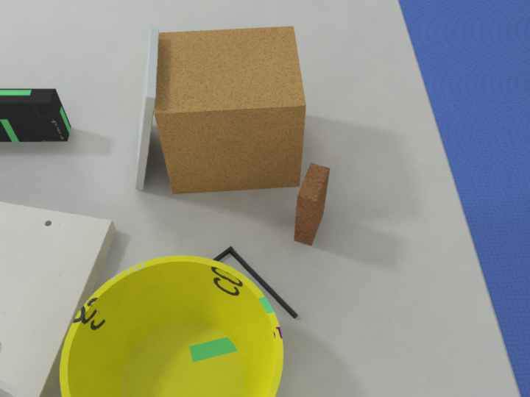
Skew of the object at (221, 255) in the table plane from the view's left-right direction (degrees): 48 degrees
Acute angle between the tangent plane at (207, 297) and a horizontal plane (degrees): 64 degrees
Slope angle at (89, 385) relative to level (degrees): 67 degrees
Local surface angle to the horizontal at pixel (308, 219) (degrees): 90 degrees
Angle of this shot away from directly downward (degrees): 35 degrees
